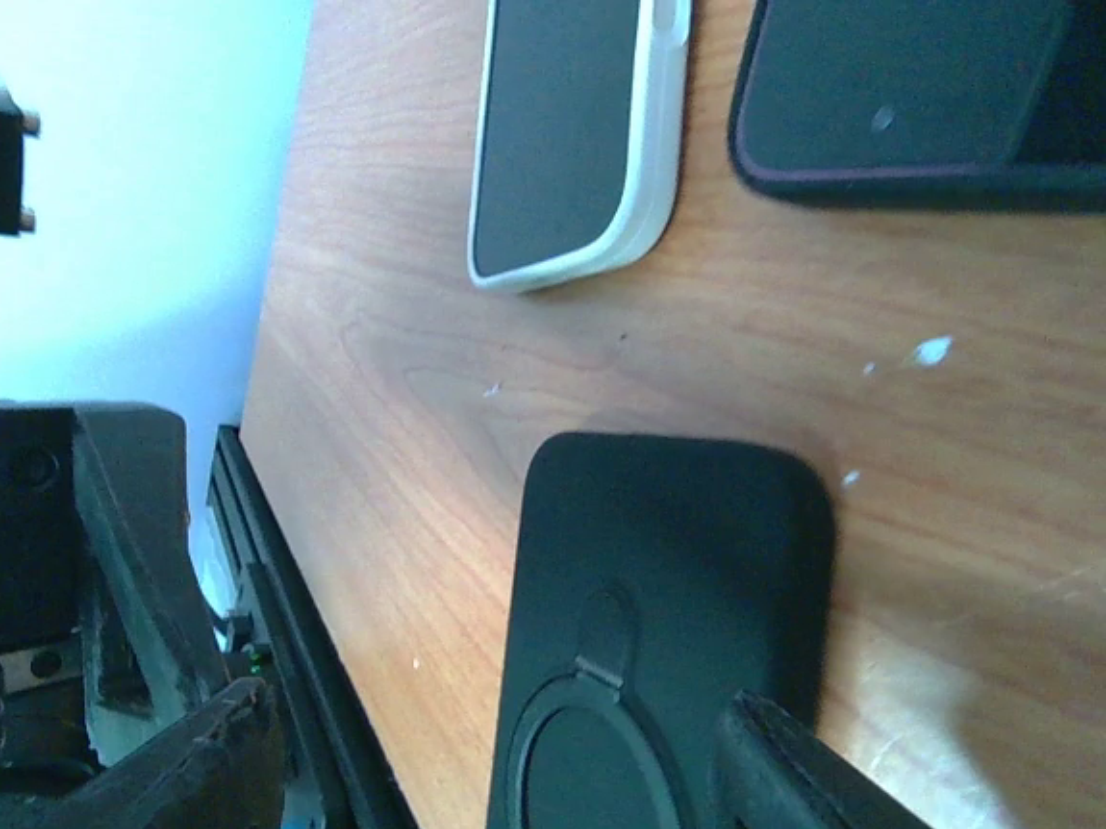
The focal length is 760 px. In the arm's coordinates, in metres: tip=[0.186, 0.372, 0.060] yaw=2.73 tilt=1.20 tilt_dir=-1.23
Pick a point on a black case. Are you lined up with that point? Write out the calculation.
Black case: at (920, 104)
Going straight down, the gripper lands at: (501, 714)
Offset right in the picture ≈ 0.044 m
Offset up in the picture ≈ 0.075 m
Picture right, in the arm's axes = (cos(yaw), sin(yaw)) = (cos(2.73), sin(2.73)) = (-0.916, 0.400)
Picture up, in the arm's axes = (-sin(yaw), cos(yaw)) = (-0.400, -0.916)
Move = offset right × picture right + offset up × picture up = 0.044 × (-0.916, 0.400) + 0.075 × (-0.400, -0.916) = (-0.070, -0.051) m
Goal = tip + move = (0.186, 0.372) + (-0.070, -0.051) = (0.116, 0.321) m
Length of the move = √((-0.070)² + (-0.051)²) = 0.087 m
Lined up (within 0.02 m)? 0.087 ≥ 0.02, so no
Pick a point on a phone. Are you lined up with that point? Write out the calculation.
Phone: at (581, 77)
Going straight down, the gripper lands at: (501, 714)
Offset right in the picture ≈ -0.022 m, after correcting for the viewing angle (in raw pixels, the point is right of the landing spot)
Offset up in the picture ≈ 0.130 m
Picture right, in the arm's axes = (cos(yaw), sin(yaw)) = (cos(2.73), sin(2.73)) = (-0.916, 0.400)
Picture up, in the arm's axes = (-sin(yaw), cos(yaw)) = (-0.400, -0.916)
Move = offset right × picture right + offset up × picture up = -0.022 × (-0.916, 0.400) + 0.130 × (-0.400, -0.916) = (-0.032, -0.128) m
Goal = tip + move = (0.186, 0.372) + (-0.032, -0.128) = (0.154, 0.244) m
Length of the move = √((-0.032)² + (-0.128)²) = 0.132 m
Lined up (within 0.02 m)? 0.132 ≥ 0.02, so no
